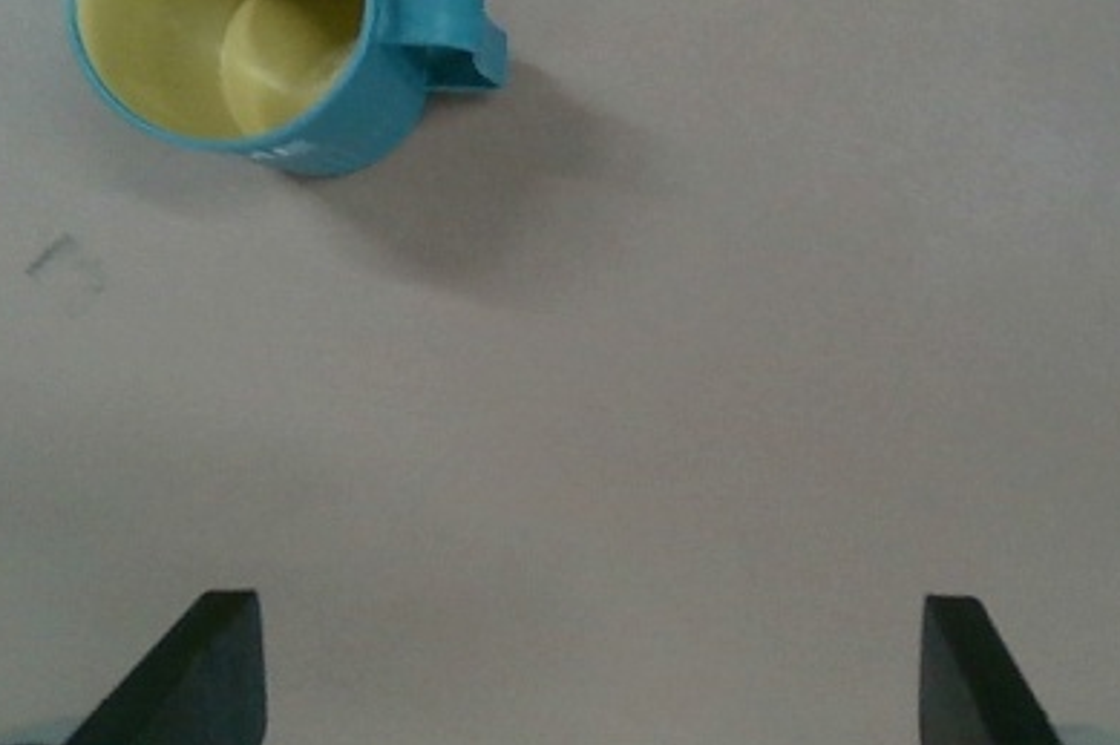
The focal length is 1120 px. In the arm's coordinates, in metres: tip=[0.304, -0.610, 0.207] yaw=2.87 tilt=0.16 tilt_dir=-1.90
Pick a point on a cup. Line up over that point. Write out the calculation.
Cup: pixel (240, 24)
Going straight down, the gripper lands at: (629, 469)
Gap right in the image ≈ -0.132 m
Gap up in the image ≈ 0.155 m
Image right, in the arm's axes = (cos(yaw), sin(yaw)) = (cos(2.87), sin(2.87)) = (-0.963, 0.268)
Image up, in the arm's axes = (-sin(yaw), cos(yaw)) = (-0.268, -0.963)
Move = gap right × image right + gap up × image up = -0.132 × (-0.963, 0.268) + 0.155 × (-0.268, -0.963) = (0.086, -0.185) m
Target = tip + move = (0.304, -0.610) + (0.086, -0.185) = (0.390, -0.795) m
Length of the move = √(0.086² + (-0.185)²) = 0.204 m
Lined up already (within 0.02 m)? 0.204 ≥ 0.02, so no
